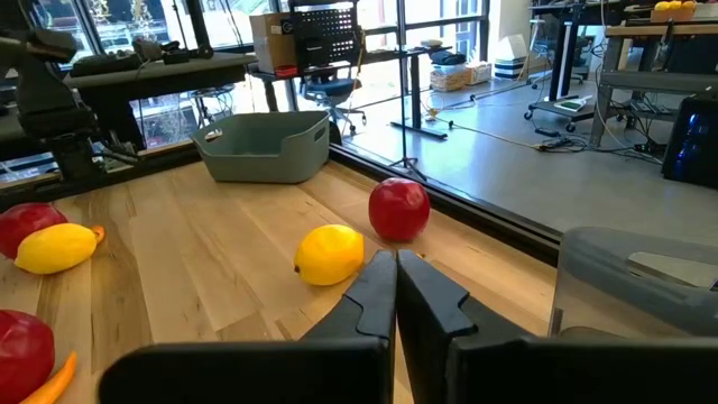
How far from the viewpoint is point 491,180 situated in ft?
8.308

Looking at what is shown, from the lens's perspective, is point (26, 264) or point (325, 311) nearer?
point (325, 311)

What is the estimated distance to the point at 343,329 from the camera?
0.199ft

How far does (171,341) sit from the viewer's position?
290 mm

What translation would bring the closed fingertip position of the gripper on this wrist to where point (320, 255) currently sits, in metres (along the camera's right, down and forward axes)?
(-0.050, 0.028, 0.206)

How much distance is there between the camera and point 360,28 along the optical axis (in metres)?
2.476

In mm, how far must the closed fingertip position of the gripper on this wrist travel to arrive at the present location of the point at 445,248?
275

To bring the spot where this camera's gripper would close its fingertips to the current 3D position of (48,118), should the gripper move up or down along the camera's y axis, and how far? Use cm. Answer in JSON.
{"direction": "up", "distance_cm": 14.3}

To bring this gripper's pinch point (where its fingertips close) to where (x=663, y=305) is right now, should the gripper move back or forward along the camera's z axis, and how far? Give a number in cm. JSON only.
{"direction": "forward", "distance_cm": 12.8}

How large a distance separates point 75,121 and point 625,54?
3.346m

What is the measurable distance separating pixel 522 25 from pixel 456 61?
104.6 cm

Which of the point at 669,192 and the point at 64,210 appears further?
the point at 669,192

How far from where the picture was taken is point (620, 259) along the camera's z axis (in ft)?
0.777

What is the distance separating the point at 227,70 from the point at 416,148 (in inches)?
94.05

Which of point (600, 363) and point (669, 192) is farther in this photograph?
point (669, 192)

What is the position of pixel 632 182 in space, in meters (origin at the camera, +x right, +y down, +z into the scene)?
(1.729, -0.128, 2.335)

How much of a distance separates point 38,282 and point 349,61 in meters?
2.420

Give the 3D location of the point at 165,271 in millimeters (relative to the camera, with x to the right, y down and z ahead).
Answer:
(-212, 73, 380)

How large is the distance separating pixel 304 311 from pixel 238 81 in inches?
35.50

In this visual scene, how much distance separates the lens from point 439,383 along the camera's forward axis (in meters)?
0.065

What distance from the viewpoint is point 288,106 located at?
11.898 ft

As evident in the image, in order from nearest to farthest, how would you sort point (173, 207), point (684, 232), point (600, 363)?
point (600, 363) < point (173, 207) < point (684, 232)

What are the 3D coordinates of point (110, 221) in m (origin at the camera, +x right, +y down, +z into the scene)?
(-0.353, 0.027, 0.496)

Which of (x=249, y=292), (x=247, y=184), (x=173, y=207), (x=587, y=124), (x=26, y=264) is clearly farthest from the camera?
(x=587, y=124)

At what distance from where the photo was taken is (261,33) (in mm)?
2338

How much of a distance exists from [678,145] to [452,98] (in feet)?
8.905

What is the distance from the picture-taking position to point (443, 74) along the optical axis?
456.9 cm
